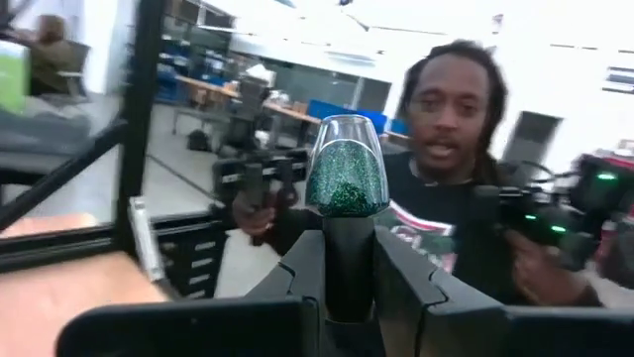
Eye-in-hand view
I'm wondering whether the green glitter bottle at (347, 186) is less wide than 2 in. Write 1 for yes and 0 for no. 1
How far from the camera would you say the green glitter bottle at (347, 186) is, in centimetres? 9.5 cm
